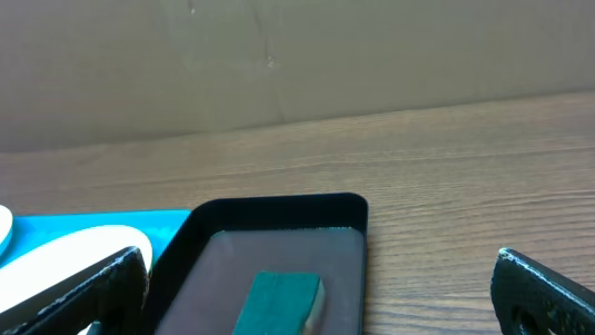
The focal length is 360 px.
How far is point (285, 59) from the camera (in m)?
0.601
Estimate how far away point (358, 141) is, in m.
0.546
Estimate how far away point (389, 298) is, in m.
0.293
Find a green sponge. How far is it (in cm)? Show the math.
Pixel: (281, 309)
Edges: (245, 303), (323, 303)
Size in pixels = 323 − 245 = 78 px
Actual size ≈ 6.0 cm
Distance = focal length × actual size ÷ size in pixels = 360 × 6.0 ÷ 78 = 27.7 cm
